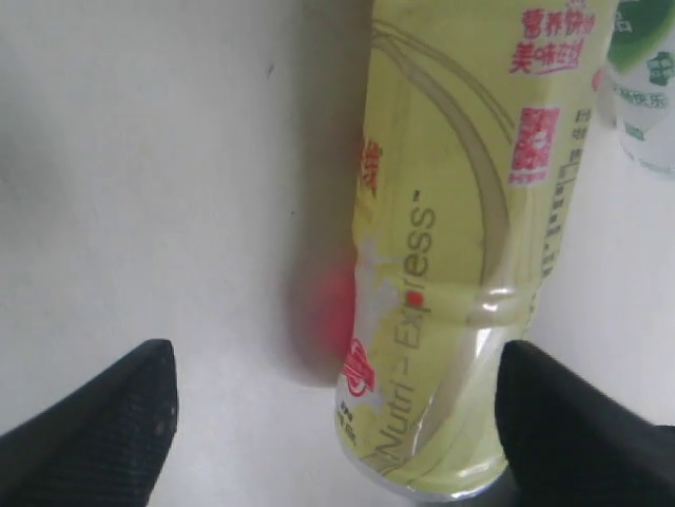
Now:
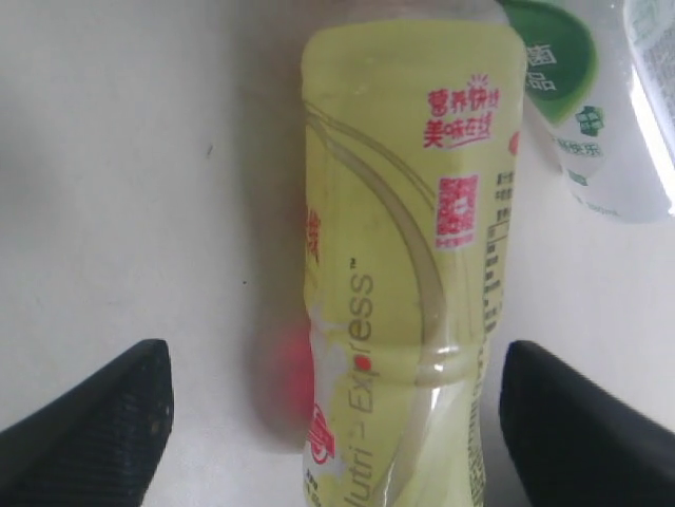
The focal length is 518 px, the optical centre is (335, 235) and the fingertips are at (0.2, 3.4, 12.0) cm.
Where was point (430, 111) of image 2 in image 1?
[523, 32]
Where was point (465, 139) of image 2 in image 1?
[554, 67]
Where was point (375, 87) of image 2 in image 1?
[465, 4]
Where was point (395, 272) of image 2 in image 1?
[461, 207]
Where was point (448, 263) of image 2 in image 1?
[519, 201]
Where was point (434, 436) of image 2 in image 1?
[477, 377]
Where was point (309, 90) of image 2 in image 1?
[385, 7]
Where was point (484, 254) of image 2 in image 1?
[553, 195]
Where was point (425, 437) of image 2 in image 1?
[469, 377]
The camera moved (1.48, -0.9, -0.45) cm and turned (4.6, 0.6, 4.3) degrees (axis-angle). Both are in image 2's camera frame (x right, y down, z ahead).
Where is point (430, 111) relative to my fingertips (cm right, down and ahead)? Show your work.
Same point in image 1: (523, 32)
Lens distortion: small
Corrected for the turn = (523, 32) rotated by (-4.6, -0.6, -4.3) degrees = (498, 66)
Parallax in x = 498 - 430 = 68 px
Pixels from centre = 498 - 335 = 163 px
Depth = (focal length * move right - pixels from centre * move ahead) / parallax = (518 * 1.48 - 163 * (-0.45)) / 68 = (766.64 - (-73.35)) / 68 = 839.99 / 68 = 12.4 cm
Right of the camera = (x - centre x) * depth / focal length = (430 - 335) * 12.4 / 518 = 2.3 cm
Down from the camera = (y - centre y) * depth / focal length = (111 - 235) * 12.4 / 518 = -3.0 cm
Offset = (right, down, depth) - fingertips = (2.3, -3.0, 12.4) - (0.2, 3.4, 12.0) = (2.1, -6.4, 0.4) cm
Would the fingertips close on that exact spot? no
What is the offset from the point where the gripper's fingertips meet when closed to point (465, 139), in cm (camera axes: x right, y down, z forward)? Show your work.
Same point in image 1: (554, 67)
Lens distortion: small
Corrected for the turn = (554, 67) rotated by (-4.6, -0.6, -4.3) degrees = (531, 97)
Parallax in x = 531 - 465 = 66 px
Pixels from centre = 531 - 335 = 196 px
Depth = (focal length * move right - pixels from centre * move ahead) / parallax = (518 * 1.48 - 196 * (-0.45)) / 66 = (766.64 - (-88.2)) / 66 = 854.84 / 66 = 13.0 cm
Right of the camera = (x - centre x) * depth / focal length = (465 - 335) * 13.0 / 518 = 3.3 cm
Down from the camera = (y - centre y) * depth / focal length = (139 - 235) * 13.0 / 518 = -2.4 cm
Offset = (right, down, depth) - fingertips = (3.3, -2.4, 13.0) - (0.2, 3.4, 12.0) = (3.1, -5.8, 1.0) cm
Would the fingertips close on that exact spot? no
